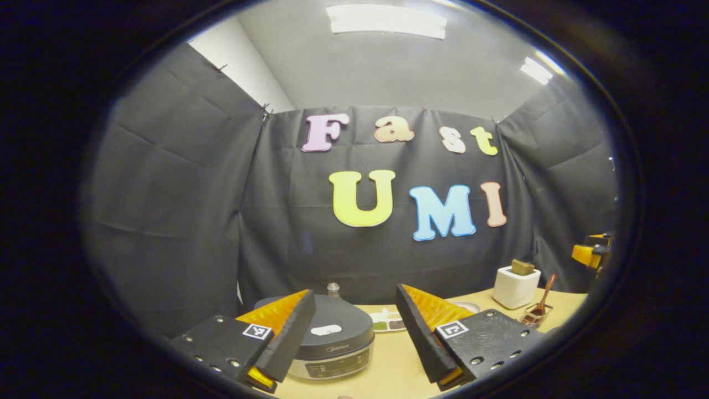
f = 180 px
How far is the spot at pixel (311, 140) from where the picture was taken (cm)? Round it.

107

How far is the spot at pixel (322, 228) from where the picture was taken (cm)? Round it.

88

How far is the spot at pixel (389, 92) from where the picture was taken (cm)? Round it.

222

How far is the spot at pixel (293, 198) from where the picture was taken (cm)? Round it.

93

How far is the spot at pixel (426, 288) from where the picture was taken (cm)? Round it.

78

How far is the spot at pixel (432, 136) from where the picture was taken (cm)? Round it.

99

